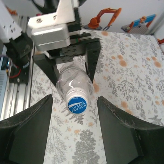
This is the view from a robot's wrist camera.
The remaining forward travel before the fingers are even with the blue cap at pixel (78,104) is 7 millimeters.
